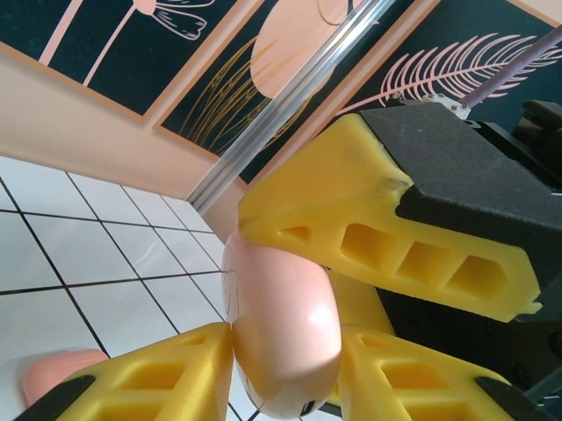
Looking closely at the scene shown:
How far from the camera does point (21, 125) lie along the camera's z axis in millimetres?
423

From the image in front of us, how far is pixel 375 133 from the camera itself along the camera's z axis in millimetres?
78

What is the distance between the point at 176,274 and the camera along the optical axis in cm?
48.4

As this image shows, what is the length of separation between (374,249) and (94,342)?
30.3 centimetres

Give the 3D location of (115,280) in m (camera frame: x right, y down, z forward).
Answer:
(-0.181, 0.075, 0.381)

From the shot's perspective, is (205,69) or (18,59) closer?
(18,59)

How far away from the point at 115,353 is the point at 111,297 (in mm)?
68

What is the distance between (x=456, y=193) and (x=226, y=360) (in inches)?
2.42

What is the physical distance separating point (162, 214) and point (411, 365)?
1.913 feet

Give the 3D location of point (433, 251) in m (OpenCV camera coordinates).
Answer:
(0.032, 0.008, 0.073)

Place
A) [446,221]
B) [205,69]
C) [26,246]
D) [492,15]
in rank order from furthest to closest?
[492,15] > [205,69] > [26,246] > [446,221]

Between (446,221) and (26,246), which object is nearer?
(446,221)

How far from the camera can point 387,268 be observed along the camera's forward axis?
73 mm

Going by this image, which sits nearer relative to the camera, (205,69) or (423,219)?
(423,219)

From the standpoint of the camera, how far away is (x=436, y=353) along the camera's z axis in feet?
0.227

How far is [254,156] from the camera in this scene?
0.796 metres

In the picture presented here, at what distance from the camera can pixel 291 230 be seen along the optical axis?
0.075 metres

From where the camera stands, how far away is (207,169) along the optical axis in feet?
2.564

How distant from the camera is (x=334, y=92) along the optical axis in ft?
2.475

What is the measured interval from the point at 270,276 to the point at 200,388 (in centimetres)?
2.5

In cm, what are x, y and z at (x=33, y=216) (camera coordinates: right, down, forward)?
(-25.9, 0.4, 36.2)

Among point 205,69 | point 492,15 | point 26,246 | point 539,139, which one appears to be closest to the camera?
point 539,139
